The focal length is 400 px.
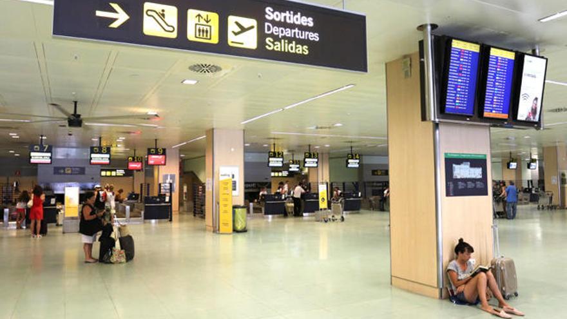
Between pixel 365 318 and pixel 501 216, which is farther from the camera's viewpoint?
pixel 501 216

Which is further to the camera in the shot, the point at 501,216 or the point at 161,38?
the point at 501,216

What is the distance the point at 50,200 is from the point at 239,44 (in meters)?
15.4

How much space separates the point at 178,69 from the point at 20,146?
57.0 feet

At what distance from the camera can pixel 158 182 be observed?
2186 cm

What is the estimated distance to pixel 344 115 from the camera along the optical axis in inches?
476

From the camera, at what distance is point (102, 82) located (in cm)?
765

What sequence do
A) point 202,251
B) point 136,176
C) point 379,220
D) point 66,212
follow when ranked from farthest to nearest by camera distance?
point 136,176
point 379,220
point 66,212
point 202,251

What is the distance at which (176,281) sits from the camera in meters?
6.50

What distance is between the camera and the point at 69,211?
1407cm

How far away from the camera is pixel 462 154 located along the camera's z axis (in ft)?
18.4

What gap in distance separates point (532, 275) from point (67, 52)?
319 inches

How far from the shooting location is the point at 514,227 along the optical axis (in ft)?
44.6

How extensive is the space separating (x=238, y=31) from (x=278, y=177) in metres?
30.9

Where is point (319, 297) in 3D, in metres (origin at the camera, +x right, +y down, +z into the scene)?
(0.49, 1.88, 5.48)

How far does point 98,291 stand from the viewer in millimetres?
5922

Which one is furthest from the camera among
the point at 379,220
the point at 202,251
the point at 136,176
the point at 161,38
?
the point at 136,176

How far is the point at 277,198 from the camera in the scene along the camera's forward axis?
1973cm

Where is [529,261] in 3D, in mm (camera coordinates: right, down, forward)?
(4725, 1969, 7727)

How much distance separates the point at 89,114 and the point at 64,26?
979 centimetres

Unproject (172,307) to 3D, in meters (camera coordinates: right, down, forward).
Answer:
(-1.40, 1.88, 5.11)

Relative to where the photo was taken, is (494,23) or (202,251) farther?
(202,251)

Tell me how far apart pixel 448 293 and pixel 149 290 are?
4.19 metres
